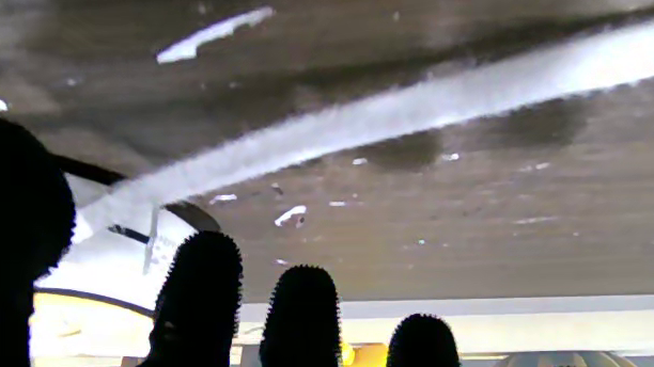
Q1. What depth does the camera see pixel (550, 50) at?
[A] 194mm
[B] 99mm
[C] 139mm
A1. B

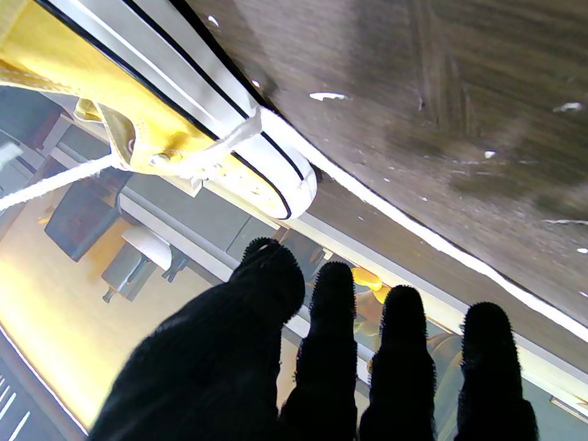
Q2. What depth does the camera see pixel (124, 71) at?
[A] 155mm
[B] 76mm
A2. A

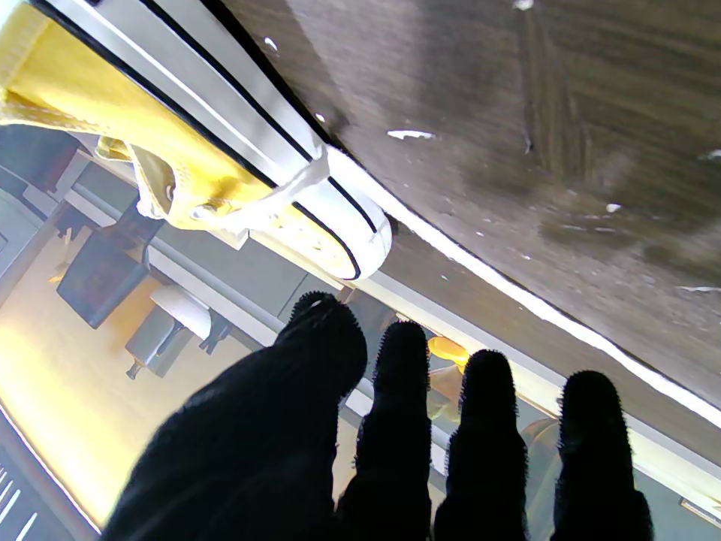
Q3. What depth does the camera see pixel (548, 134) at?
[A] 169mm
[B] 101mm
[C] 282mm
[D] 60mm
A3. B

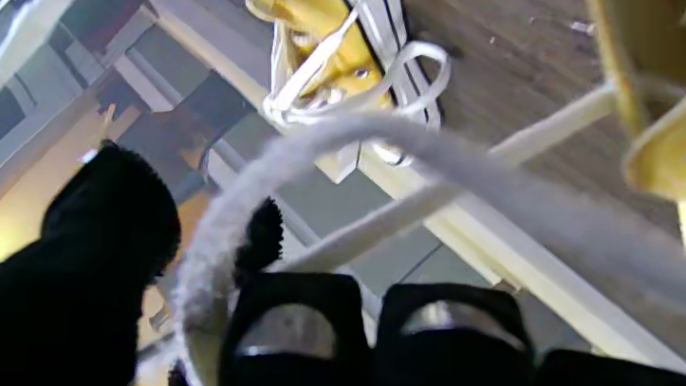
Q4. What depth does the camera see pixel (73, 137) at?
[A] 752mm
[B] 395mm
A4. A

